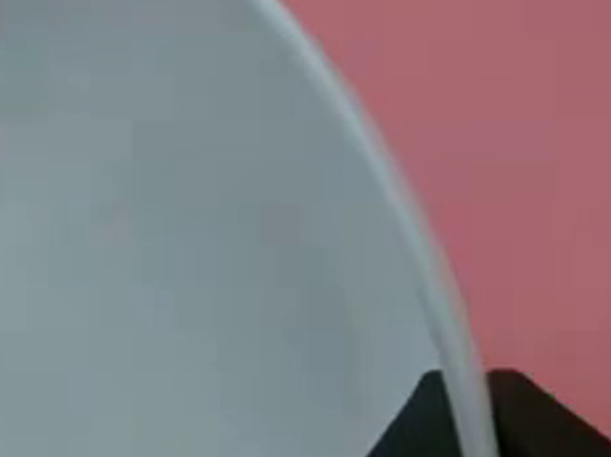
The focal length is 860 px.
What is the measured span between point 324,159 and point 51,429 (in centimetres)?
6.9

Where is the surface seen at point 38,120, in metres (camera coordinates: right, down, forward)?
(-0.041, -0.017, 0.138)

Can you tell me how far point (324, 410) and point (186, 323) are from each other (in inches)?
1.05

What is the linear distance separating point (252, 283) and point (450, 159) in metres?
0.17

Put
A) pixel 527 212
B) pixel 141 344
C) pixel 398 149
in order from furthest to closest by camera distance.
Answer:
pixel 398 149
pixel 527 212
pixel 141 344

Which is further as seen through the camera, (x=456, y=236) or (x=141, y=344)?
(x=456, y=236)

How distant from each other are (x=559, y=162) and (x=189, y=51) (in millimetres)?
182

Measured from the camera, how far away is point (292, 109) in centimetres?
11.5

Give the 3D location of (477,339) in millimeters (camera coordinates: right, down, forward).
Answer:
(50, 32, 244)

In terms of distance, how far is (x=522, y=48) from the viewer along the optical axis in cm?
30.6

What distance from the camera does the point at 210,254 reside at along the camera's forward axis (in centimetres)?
13.1

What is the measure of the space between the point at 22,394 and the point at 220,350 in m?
0.04

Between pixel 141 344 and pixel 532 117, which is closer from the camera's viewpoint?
pixel 141 344

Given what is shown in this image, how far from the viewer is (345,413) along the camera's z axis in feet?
0.40

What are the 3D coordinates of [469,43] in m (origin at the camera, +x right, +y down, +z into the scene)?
(0.061, -0.068, 0.314)

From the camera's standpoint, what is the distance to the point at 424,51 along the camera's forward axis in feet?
1.04

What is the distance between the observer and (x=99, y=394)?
0.466 ft

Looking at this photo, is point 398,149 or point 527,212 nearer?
point 527,212

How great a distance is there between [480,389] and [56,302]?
8.3cm

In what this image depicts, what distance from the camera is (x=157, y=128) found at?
0.13 meters

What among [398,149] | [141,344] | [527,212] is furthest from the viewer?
[398,149]

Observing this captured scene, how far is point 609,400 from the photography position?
0.21m

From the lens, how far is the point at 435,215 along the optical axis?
0.906ft
